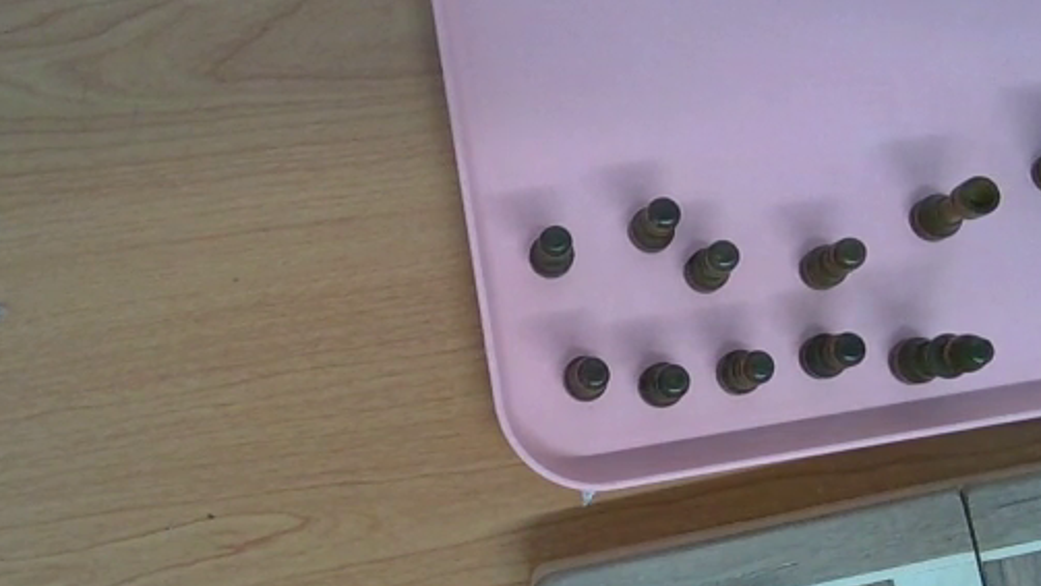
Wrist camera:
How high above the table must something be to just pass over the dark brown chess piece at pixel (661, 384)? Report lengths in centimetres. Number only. 2
